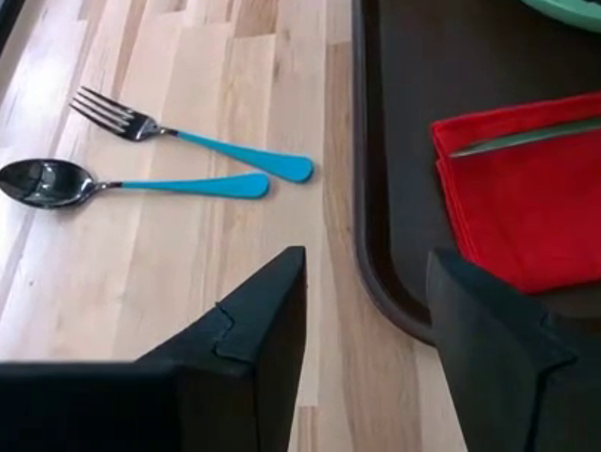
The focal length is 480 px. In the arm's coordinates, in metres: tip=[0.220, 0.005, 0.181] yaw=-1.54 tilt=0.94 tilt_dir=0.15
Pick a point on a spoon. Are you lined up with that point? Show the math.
Spoon: pixel (120, 185)
Going straight down, the gripper lands at: (406, 406)
Error right in the picture ~ -0.195 m
Error up in the picture ~ 0.154 m
Picture right, in the arm's axes = (cos(yaw), sin(yaw)) = (cos(-1.54), sin(-1.54)) = (0.031, -1.000)
Picture up, in the arm's axes = (-sin(yaw), cos(yaw)) = (1.000, 0.031)
Move = error right * picture right + error up * picture up = -0.195 * (0.031, -1.000) + 0.154 * (1.000, 0.031) = (0.148, 0.200) m
Target = tip + move = (0.220, 0.005) + (0.148, 0.200) = (0.368, 0.205) m
Distance to move = sqrt(0.148**2 + 0.200**2) = 0.249 m
Lined up (within 0.02 m)? 0.249 >= 0.02, so no
